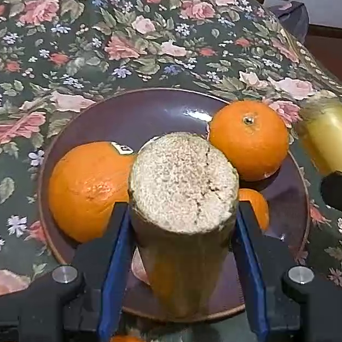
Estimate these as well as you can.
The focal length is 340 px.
between the brown plate located at (152,111) and the spot at (170,272) which is further from camera the brown plate located at (152,111)
the camera and the spot at (17,90) more than 500mm apart? no
Can you see whether the spot at (113,120) or the spot at (83,40) is farther from the camera? the spot at (83,40)
Let me know how far beyond the spot at (123,231) the spot at (84,215) sits along the viewing direction. No need to be exact. approximately 74mm
